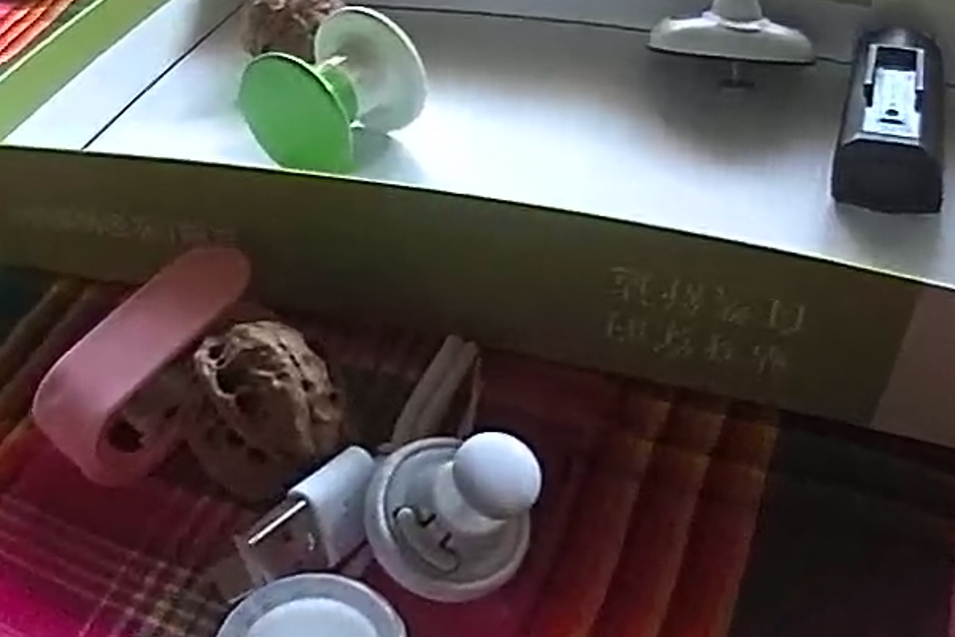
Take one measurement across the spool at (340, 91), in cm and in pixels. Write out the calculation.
Real span ~ 4.3 cm
Opposite edges: (256, 137), (416, 50)
Span in the image = sqrt((416 - 256)**2 + (137 - 50)**2) = 182 px
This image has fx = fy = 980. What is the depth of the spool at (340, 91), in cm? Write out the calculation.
Depth = focal length * real span / span in the image = 980 * 4.3 / 182 = 23.2 cm
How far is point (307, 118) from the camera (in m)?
0.21
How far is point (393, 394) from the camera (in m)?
0.18
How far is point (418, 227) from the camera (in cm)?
16.4
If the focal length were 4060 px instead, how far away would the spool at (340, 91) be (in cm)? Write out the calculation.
Depth = focal length * real span / span in the image = 4060 * 4.3 / 182 = 95.9 cm
